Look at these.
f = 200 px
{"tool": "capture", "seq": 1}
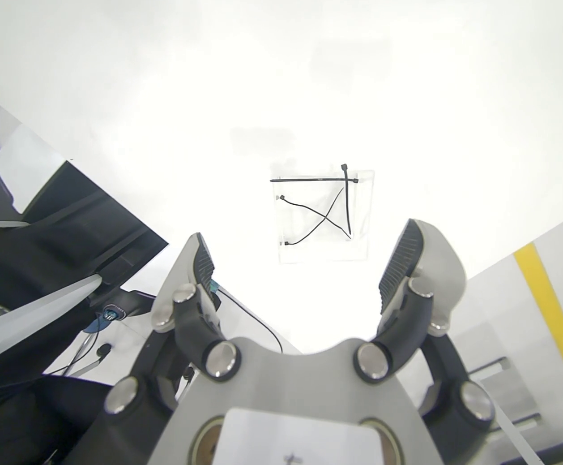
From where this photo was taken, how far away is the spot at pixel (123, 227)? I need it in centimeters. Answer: 62.0 cm
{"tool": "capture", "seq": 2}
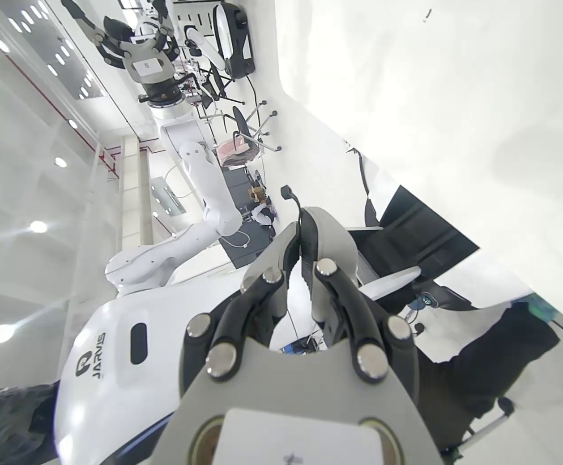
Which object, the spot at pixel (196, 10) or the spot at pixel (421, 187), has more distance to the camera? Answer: the spot at pixel (196, 10)
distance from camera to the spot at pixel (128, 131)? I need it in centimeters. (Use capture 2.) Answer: 644.4 cm
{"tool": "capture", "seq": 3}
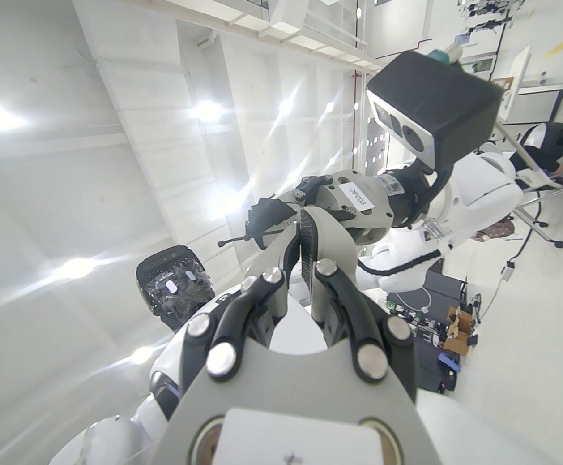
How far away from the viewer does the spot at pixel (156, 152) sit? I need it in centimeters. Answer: 429.6 cm
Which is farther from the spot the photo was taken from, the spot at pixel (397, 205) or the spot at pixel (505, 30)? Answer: the spot at pixel (505, 30)
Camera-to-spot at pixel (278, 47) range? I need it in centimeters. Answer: 467.1 cm
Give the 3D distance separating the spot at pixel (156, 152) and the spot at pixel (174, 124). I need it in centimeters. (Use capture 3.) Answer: 69.0 cm
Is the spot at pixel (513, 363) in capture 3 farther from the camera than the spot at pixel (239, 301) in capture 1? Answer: yes
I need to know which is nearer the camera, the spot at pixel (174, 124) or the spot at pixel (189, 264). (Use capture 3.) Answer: the spot at pixel (189, 264)
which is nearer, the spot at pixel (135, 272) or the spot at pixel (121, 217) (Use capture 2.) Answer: the spot at pixel (135, 272)
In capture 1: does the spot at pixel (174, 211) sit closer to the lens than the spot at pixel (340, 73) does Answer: no
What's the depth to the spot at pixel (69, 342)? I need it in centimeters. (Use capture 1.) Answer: 81.1 cm
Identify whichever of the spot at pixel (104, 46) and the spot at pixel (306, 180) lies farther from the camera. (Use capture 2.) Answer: the spot at pixel (306, 180)
